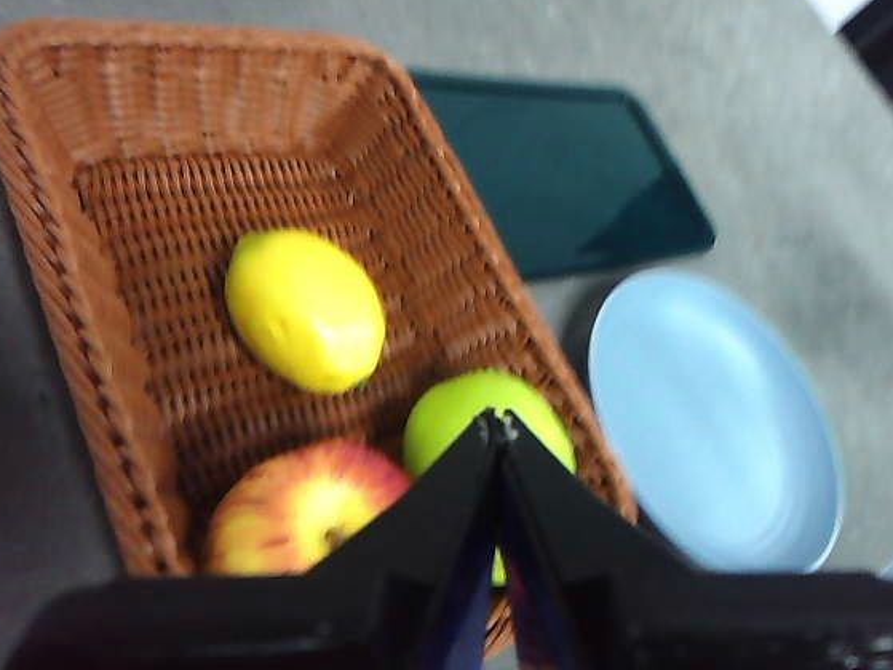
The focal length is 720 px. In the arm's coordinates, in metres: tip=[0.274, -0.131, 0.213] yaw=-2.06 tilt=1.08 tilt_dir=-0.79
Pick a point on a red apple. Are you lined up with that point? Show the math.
Red apple: pixel (302, 502)
Spot straight below the gripper: (242, 643)
Offset right in the picture ≈ -0.004 m
Offset up in the picture ≈ 0.029 m
Picture right, in the arm's axes = (cos(yaw), sin(yaw)) = (cos(-2.06), sin(-2.06)) = (-0.470, -0.883)
Picture up, in the arm's axes = (-sin(yaw), cos(yaw)) = (0.883, -0.470)
Move = offset right * picture right + offset up * picture up = -0.004 * (-0.470, -0.883) + 0.029 * (0.883, -0.470) = (0.027, -0.010) m
Target = tip + move = (0.274, -0.131) + (0.027, -0.010) = (0.301, -0.141) m
Distance to move = sqrt(0.027^2 + (-0.010)^2) = 0.029 m
Lined up (within 0.02 m)? 0.029 >= 0.02, so no
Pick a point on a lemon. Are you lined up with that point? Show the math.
Lemon: pixel (305, 307)
Spot straight below the gripper: (242, 643)
Offset right in the picture ≈ -0.012 m, after correcting for the viewing angle (in raw pixels, the point is right of the landing spot)
Offset up in the picture ≈ 0.109 m
Picture right, in the arm's axes = (cos(yaw), sin(yaw)) = (cos(-2.06), sin(-2.06)) = (-0.470, -0.883)
Picture up, in the arm's axes = (-sin(yaw), cos(yaw)) = (0.883, -0.470)
Move = offset right * picture right + offset up * picture up = -0.012 * (-0.470, -0.883) + 0.109 * (0.883, -0.470) = (0.102, -0.041) m
Target = tip + move = (0.274, -0.131) + (0.102, -0.041) = (0.376, -0.172) m
Distance to move = sqrt(0.102^2 + (-0.041)^2) = 0.110 m
Lined up (within 0.02 m)? 0.110 >= 0.02, so no
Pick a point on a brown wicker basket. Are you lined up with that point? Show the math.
Brown wicker basket: pixel (152, 112)
Spot straight below the gripper: (242, 643)
Offset right in the picture ≈ -0.092 m
Offset up in the picture ≈ 0.213 m
Picture right, in the arm's axes = (cos(yaw), sin(yaw)) = (cos(-2.06), sin(-2.06)) = (-0.470, -0.883)
Picture up, in the arm's axes = (-sin(yaw), cos(yaw)) = (0.883, -0.470)
Move = offset right * picture right + offset up * picture up = -0.092 * (-0.470, -0.883) + 0.213 * (0.883, -0.470) = (0.231, -0.019) m
Target = tip + move = (0.274, -0.131) + (0.231, -0.019) = (0.505, -0.150) m
Distance to move = sqrt(0.231^2 + (-0.019)^2) = 0.232 m
Lined up (within 0.02 m)? 0.232 >= 0.02, so no
